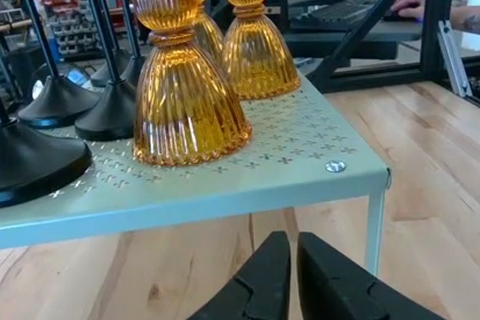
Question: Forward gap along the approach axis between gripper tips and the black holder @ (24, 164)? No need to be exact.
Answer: 75 mm

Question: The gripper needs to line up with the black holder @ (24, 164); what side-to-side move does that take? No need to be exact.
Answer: left: 123 mm

